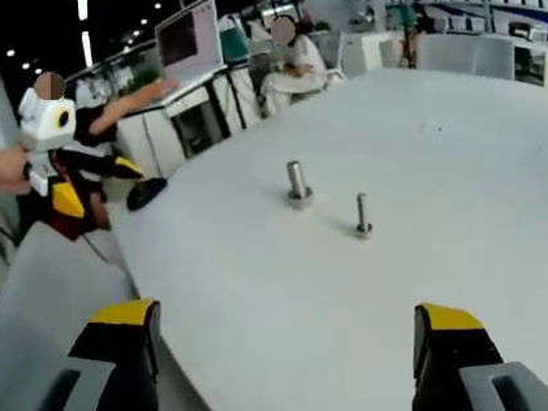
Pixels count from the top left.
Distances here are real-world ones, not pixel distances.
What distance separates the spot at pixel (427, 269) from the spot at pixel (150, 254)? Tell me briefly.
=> Best guess: 37.6 centimetres.
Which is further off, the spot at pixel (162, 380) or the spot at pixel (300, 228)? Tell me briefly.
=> It would be the spot at pixel (300, 228).
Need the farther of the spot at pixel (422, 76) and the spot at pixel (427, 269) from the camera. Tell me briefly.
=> The spot at pixel (422, 76), it's more distant.
